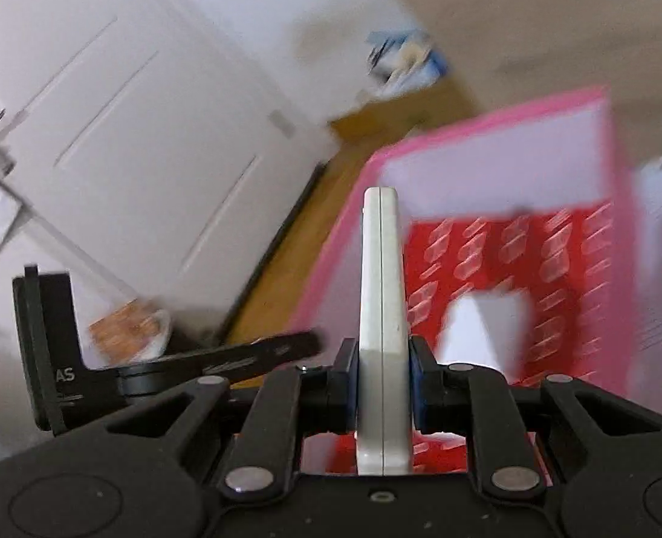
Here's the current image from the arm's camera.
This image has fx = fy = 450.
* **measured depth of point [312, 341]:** 30.8 cm
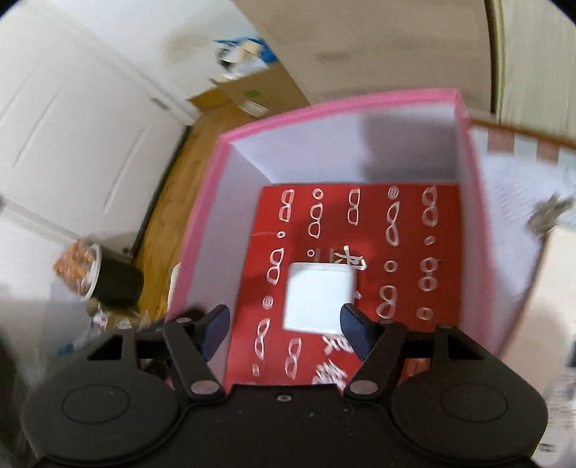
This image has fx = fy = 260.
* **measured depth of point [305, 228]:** 25.8 cm
